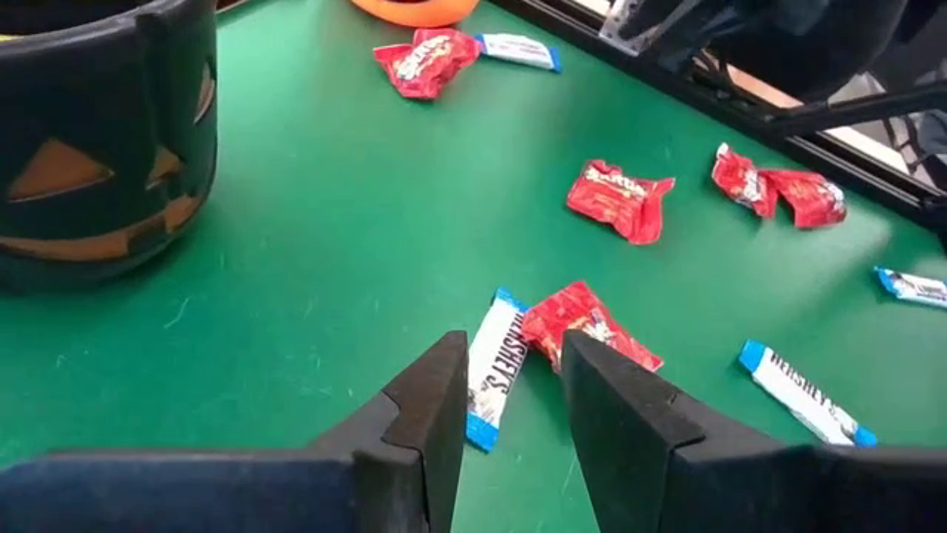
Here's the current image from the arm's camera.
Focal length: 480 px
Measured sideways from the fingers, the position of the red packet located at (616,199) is 9.7 centimeters right.
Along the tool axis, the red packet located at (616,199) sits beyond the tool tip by 27.1 centimeters.
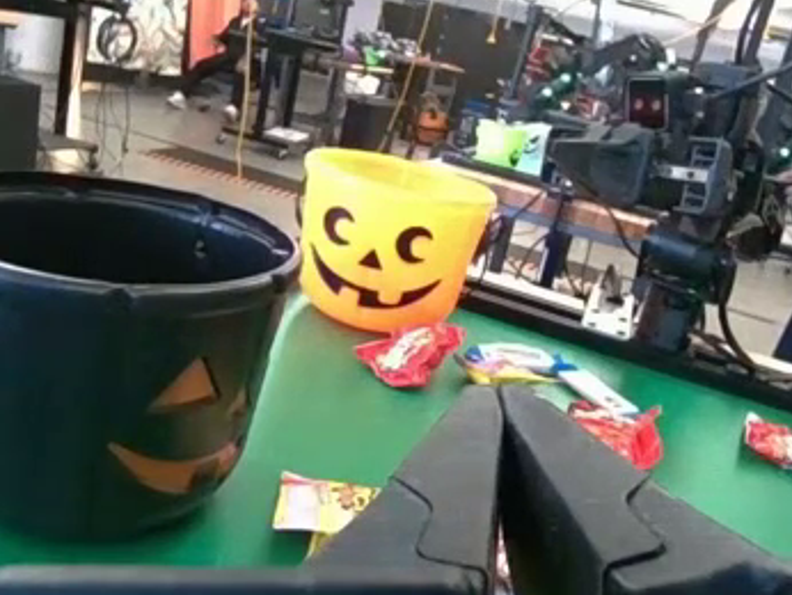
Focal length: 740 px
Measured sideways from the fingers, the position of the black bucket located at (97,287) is 13.3 centimeters left.
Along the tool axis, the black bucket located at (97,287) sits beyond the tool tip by 15.5 centimeters.
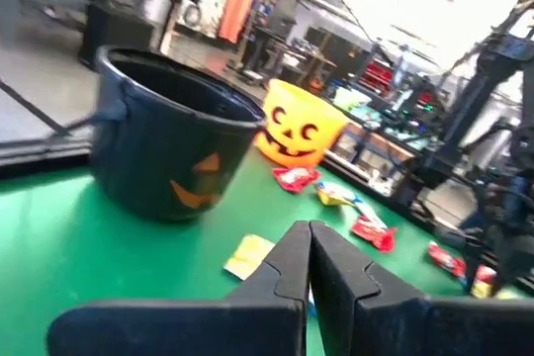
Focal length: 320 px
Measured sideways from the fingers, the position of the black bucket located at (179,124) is 9.4 centimeters left.
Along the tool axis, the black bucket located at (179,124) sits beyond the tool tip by 16.3 centimeters.
